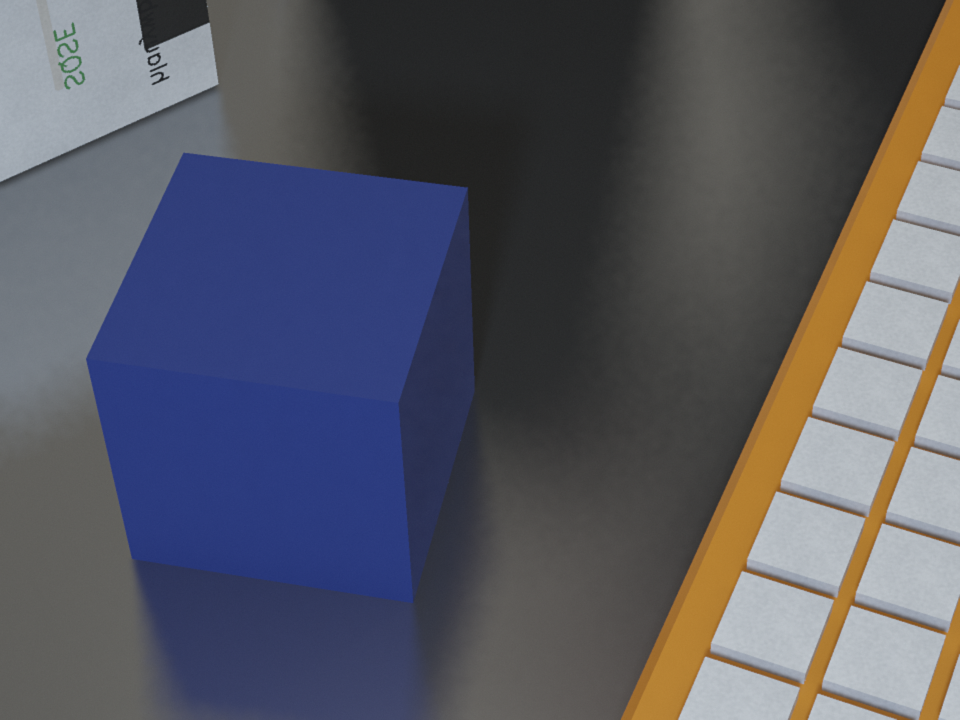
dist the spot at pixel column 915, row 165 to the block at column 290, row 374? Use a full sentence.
The Euclidean distance from the spot at pixel column 915, row 165 to the block at column 290, row 374 measures 6.2 in.

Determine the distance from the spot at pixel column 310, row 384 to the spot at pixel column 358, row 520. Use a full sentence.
Going straight from the spot at pixel column 310, row 384 to the spot at pixel column 358, row 520 covers 1.3 in.

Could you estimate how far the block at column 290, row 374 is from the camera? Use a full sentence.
The block at column 290, row 374 appears at a camera distance of 13.1 in.

